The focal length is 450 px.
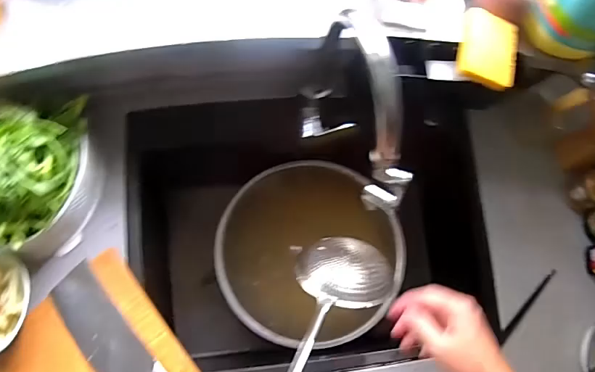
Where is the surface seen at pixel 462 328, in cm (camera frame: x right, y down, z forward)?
(16.7, 14.3, 41.5)

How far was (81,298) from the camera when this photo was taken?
59.8 cm

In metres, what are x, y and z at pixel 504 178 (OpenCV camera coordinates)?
(0.374, -0.024, 0.755)

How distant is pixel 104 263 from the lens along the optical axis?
2.036 feet

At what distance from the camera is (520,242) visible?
72.8 cm

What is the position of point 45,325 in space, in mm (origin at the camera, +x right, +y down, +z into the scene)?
(-389, 189, 576)

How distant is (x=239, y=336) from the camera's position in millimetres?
784

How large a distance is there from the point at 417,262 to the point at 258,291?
380 mm

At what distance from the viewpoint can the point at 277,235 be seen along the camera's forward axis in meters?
0.760

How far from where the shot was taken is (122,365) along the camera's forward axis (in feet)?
1.874

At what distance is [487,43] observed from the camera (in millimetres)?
556

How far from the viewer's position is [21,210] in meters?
0.522

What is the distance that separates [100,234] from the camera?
64.3 centimetres
